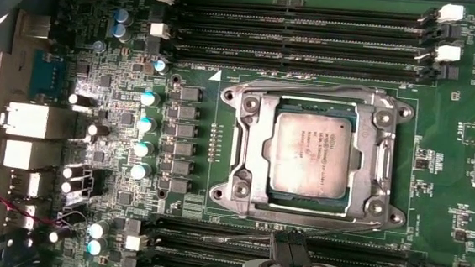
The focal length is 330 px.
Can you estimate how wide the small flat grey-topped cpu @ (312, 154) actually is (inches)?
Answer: 1.6 inches.
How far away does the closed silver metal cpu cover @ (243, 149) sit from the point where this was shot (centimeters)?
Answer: 17.9 centimeters.
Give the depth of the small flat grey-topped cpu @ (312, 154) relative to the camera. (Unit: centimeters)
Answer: 17.2 centimeters.
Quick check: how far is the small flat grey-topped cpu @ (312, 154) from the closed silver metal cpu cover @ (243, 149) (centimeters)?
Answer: 3.6 centimeters.
